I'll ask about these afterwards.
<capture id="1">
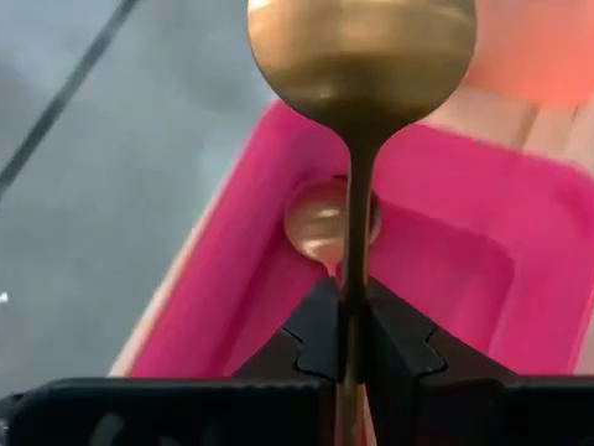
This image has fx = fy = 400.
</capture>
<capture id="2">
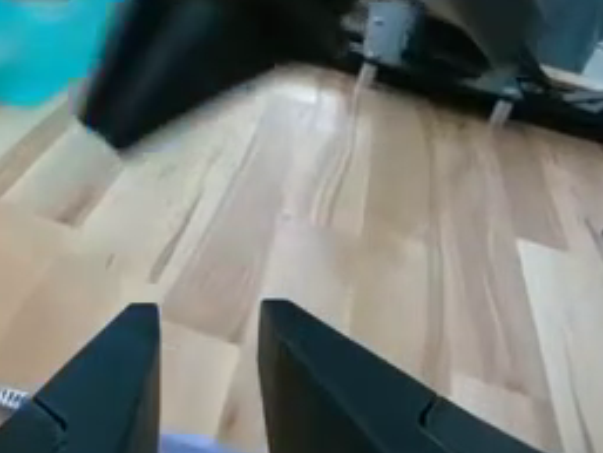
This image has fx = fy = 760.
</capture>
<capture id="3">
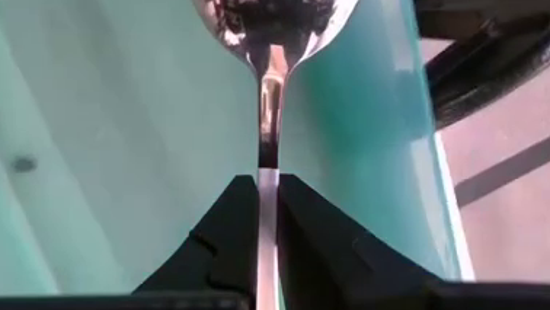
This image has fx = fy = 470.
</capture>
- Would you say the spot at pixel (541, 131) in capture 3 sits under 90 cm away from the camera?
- no
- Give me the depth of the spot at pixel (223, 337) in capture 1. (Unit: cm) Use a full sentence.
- Looking through the camera, the spot at pixel (223, 337) in capture 1 is about 18.8 cm away.
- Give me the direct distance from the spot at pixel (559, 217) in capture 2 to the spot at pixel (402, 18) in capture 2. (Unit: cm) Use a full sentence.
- The spot at pixel (559, 217) in capture 2 and the spot at pixel (402, 18) in capture 2 are 25.3 cm apart.
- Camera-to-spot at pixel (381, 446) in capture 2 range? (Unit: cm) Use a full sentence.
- The distance between the camera and the spot at pixel (381, 446) in capture 2 comes out to 6.9 cm.
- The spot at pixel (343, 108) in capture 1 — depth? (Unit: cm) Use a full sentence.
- The spot at pixel (343, 108) in capture 1 is at a depth of 7.9 cm.
